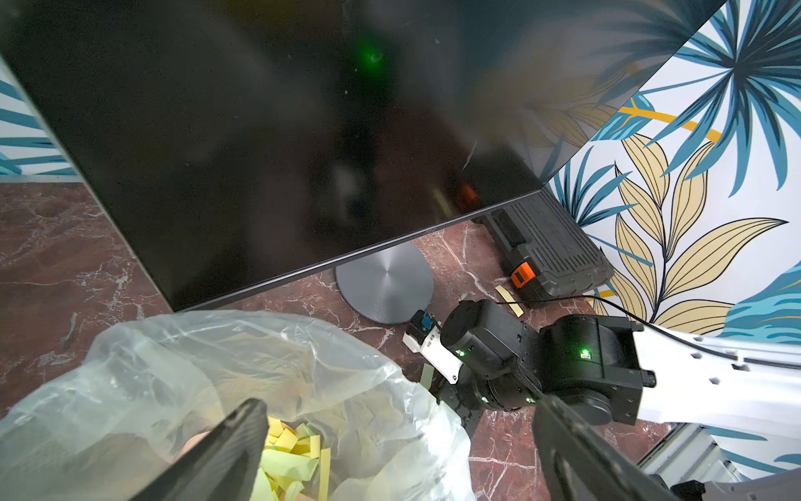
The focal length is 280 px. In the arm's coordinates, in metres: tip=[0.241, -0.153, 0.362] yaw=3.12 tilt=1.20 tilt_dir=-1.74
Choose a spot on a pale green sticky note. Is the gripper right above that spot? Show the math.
Pale green sticky note: pixel (279, 463)
Spot straight below the gripper: (307, 472)
Offset right in the image ~ -0.029 m
Offset up in the image ~ 0.006 m
Image right, in the arm's axes = (cos(yaw), sin(yaw)) = (cos(3.12), sin(3.12)) = (-1.000, 0.022)
Image up, in the arm's axes = (-sin(yaw), cos(yaw)) = (-0.022, -1.000)
Move = offset right * image right + offset up * image up = -0.029 * (-1.000, 0.022) + 0.006 * (-0.022, -1.000) = (0.029, -0.007) m
Target = tip + move = (0.241, -0.153) + (0.029, -0.007) = (0.270, -0.160) m
Distance to move = sqrt(0.029**2 + (-0.007)**2) = 0.030 m
Lined up (within 0.02 m)? 0.030 >= 0.02, so no
